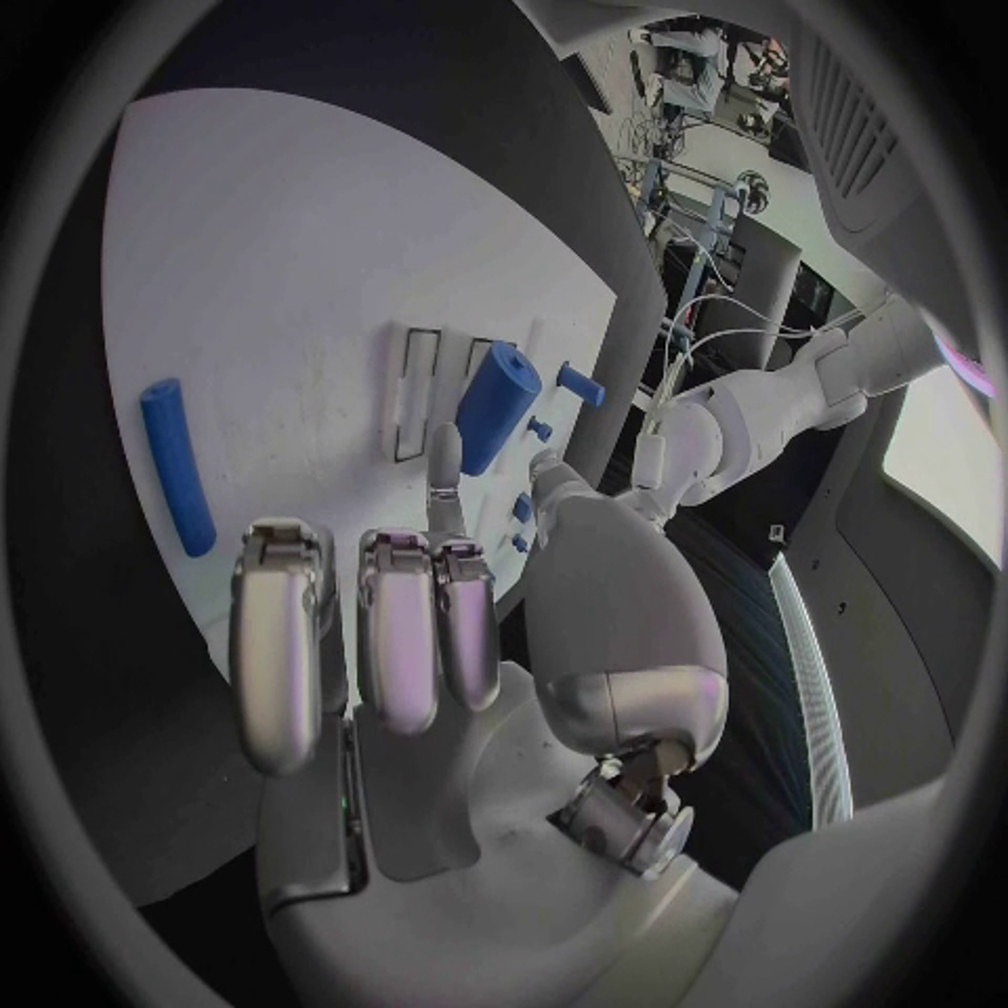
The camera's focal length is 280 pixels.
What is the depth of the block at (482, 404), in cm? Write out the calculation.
Physical size ≈ 3.0 cm
Edge pixels: (465, 395), (515, 423)
Apparent size = √((515 - 465)² + (423 - 395)²) = 57 px
Depth = focal length · physical size / apparent size = 280 · 3.0 / 57 = 14.7 cm
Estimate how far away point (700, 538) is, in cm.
207.6
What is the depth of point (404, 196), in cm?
8.8
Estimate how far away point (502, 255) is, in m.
0.14
